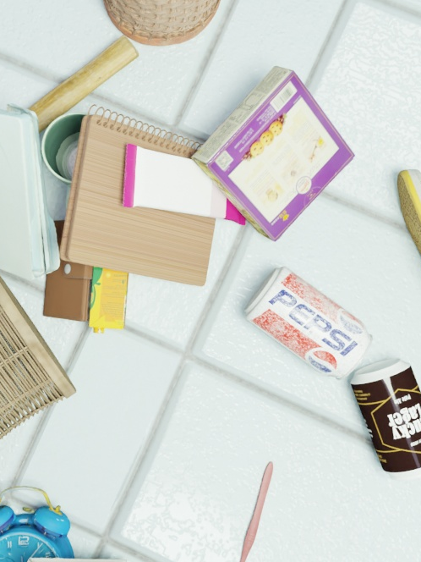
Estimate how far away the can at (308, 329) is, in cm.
91.2
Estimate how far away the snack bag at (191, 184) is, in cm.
89.7
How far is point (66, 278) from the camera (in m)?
0.930
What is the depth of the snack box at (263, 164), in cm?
90.2
